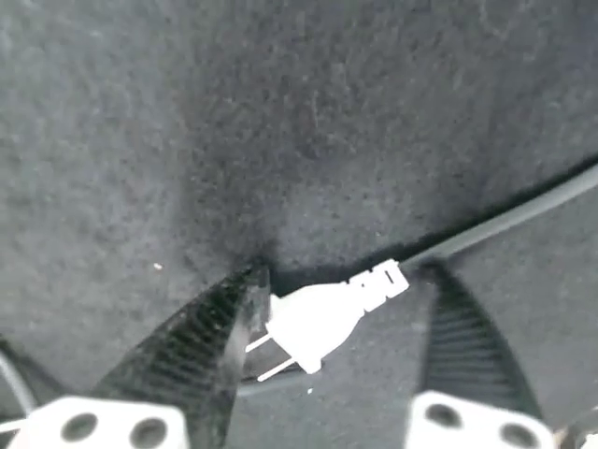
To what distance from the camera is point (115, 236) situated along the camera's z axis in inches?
4.15

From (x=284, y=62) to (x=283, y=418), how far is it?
12.9 cm

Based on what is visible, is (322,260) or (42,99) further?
(322,260)

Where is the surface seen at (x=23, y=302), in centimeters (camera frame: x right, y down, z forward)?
(-7.3, 2.3, 11.6)

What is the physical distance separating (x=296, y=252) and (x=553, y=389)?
120mm

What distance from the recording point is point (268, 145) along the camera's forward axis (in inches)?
3.72

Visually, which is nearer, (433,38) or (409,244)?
(433,38)

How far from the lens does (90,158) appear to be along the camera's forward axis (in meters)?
0.093

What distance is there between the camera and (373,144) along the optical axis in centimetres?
9.6

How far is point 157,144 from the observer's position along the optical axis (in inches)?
3.63

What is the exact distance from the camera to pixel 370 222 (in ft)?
0.356

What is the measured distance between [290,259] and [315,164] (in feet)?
0.096

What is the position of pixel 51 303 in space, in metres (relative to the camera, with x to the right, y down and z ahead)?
(-0.066, 0.023, 0.116)

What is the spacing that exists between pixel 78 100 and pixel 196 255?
0.046m

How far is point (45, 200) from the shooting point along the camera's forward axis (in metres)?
0.098

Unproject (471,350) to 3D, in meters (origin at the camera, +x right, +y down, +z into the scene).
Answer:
(0.037, 0.028, 0.090)

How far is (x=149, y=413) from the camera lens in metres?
0.074

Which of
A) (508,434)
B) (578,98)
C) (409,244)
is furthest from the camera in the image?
(409,244)

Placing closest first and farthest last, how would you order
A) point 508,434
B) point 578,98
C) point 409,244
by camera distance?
point 508,434 → point 578,98 → point 409,244

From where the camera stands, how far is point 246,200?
4.03 inches

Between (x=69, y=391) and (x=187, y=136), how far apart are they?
0.101m

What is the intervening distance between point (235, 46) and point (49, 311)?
8.9cm
